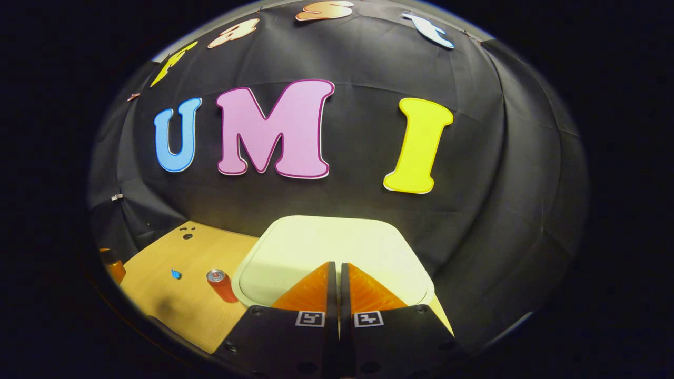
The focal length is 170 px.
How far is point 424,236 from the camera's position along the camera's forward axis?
54.4 centimetres

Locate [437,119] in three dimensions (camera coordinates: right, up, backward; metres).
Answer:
(0.268, 0.229, -0.354)

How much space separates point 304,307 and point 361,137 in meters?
0.411

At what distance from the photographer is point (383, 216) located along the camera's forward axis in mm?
515

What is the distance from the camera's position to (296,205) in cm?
51.4

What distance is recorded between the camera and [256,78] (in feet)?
1.051

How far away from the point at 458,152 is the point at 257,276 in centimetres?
56.6

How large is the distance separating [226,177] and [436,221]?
73.4 centimetres

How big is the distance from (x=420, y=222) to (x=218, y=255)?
29.79 inches

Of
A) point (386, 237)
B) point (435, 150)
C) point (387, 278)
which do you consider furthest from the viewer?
point (435, 150)

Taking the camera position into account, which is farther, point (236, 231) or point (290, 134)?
point (236, 231)

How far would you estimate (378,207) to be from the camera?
500mm

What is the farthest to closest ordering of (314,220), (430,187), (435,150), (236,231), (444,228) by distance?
(236,231)
(444,228)
(430,187)
(435,150)
(314,220)

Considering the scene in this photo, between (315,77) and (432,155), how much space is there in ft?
1.288

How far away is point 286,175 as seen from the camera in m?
0.461

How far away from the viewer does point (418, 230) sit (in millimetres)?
535

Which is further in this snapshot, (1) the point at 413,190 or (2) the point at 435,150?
(1) the point at 413,190

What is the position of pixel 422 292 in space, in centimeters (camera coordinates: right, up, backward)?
(8.2, -10.7, -12.2)

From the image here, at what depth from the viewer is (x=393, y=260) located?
0.186m

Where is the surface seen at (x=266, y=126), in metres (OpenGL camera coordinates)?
(-0.188, 0.209, -0.390)

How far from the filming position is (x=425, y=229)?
1.742 ft

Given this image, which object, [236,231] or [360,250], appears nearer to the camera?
[360,250]

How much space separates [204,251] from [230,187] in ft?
1.109
